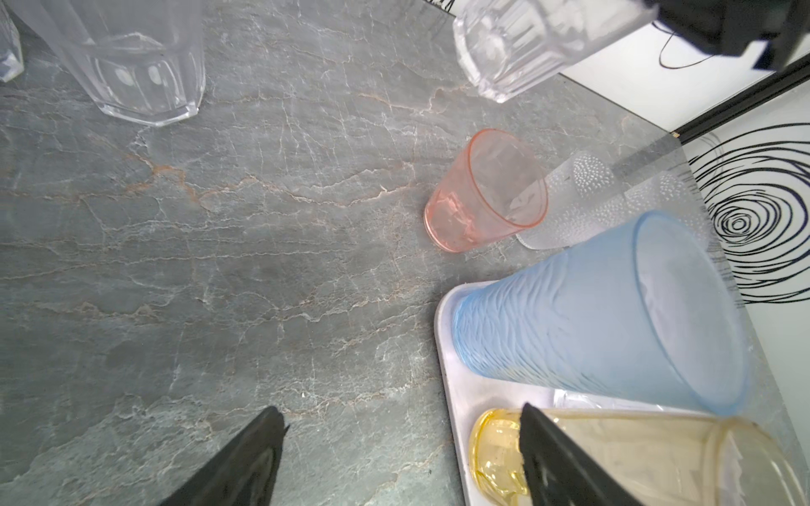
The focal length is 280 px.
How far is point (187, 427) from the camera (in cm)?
15.0
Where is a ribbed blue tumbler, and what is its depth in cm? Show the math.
Position in the image: (614, 320)
Opposite edges: (593, 393), (621, 225)
Size in pixels = √((621 − 593)² + (393 − 225)²) = 170 px
Physical size ≈ 7.6 cm
Distance = focal length × physical size ÷ size in pixels = 280 × 7.6 ÷ 170 = 12.5 cm
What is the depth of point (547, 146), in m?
0.38
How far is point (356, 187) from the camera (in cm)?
23.6
